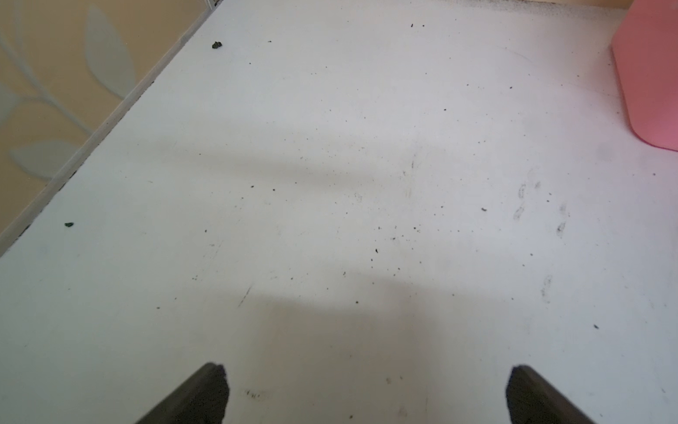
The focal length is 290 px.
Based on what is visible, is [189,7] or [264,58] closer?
[264,58]

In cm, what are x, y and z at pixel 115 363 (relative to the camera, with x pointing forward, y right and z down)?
(14.7, -10.3, 6.6)

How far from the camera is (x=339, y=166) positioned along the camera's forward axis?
197 millimetres

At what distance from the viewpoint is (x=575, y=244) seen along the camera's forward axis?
152 millimetres

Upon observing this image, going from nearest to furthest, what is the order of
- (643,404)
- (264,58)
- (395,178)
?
(643,404) → (395,178) → (264,58)

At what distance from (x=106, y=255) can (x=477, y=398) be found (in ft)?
0.68

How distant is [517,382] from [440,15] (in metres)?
0.32

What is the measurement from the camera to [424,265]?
155 millimetres

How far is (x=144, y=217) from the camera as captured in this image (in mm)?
190

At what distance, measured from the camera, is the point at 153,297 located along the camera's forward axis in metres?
0.16

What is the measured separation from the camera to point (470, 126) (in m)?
0.20

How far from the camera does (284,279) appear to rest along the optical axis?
0.524ft

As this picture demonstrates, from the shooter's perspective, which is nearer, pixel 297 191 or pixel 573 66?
pixel 297 191

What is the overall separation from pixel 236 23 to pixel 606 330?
372mm

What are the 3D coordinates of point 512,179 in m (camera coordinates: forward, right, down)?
(0.178, 0.113, -0.020)

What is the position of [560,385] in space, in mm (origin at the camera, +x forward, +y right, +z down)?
(119, 99, 73)

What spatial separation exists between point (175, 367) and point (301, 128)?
0.506 ft

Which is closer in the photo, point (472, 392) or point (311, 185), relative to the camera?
point (472, 392)

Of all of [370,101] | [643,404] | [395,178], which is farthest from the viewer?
[370,101]

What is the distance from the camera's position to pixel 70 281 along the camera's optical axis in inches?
6.78

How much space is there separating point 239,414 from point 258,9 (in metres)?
0.34

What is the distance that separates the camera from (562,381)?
0.394 ft

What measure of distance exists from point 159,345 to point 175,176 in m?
0.10
